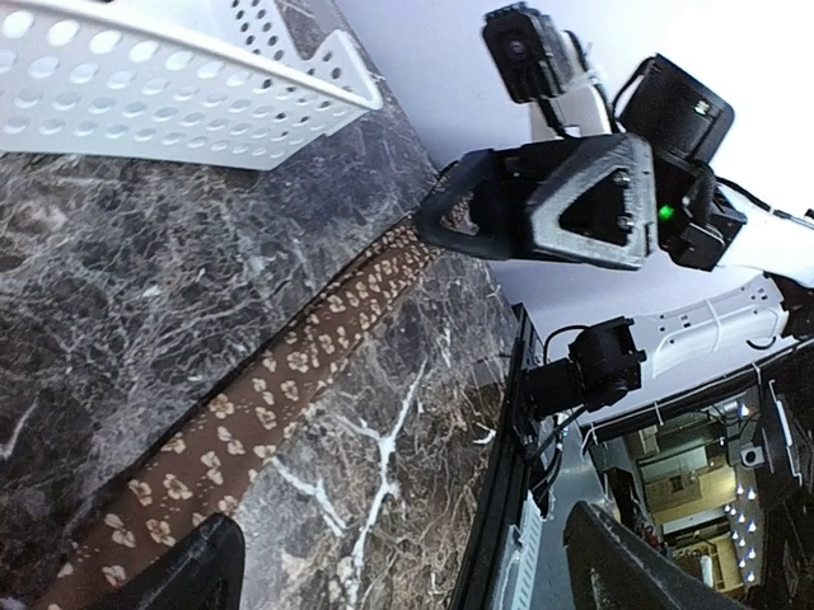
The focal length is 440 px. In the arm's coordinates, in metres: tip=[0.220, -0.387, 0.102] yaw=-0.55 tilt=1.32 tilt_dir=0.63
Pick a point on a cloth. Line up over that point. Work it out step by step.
Cloth: at (199, 475)
Going straight down, the gripper lands at: (195, 546)
Offset right in the picture ≈ -0.008 m
Offset up in the picture ≈ 0.025 m
Picture right, in the arm's axes = (cos(yaw), sin(yaw)) = (cos(-0.55), sin(-0.55)) = (0.853, -0.523)
Picture up, in the arm's axes = (-sin(yaw), cos(yaw)) = (0.523, 0.853)
Move = offset right * picture right + offset up * picture up = -0.008 * (0.853, -0.523) + 0.025 * (0.523, 0.853) = (0.006, 0.026) m
Goal = tip + move = (0.220, -0.387) + (0.006, 0.026) = (0.226, -0.361) m
Length of the move = sqrt(0.006^2 + 0.026^2) = 0.027 m
Lined up to begin with (within 0.02 m)? 0.027 >= 0.02, so no
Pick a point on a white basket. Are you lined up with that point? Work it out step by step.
White basket: at (193, 81)
Going straight down, the gripper lands at: (195, 546)
Offset right in the picture ≈ -0.090 m
Offset up in the picture ≈ 0.133 m
Picture right, in the arm's axes = (cos(yaw), sin(yaw)) = (cos(-0.55), sin(-0.55)) = (0.853, -0.523)
Picture up, in the arm's axes = (-sin(yaw), cos(yaw)) = (0.523, 0.853)
Move = offset right * picture right + offset up * picture up = -0.090 * (0.853, -0.523) + 0.133 * (0.523, 0.853) = (-0.007, 0.161) m
Goal = tip + move = (0.220, -0.387) + (-0.007, 0.161) = (0.213, -0.226) m
Length of the move = sqrt((-0.007)^2 + 0.161^2) = 0.161 m
Lined up (within 0.02 m)? 0.161 >= 0.02, so no
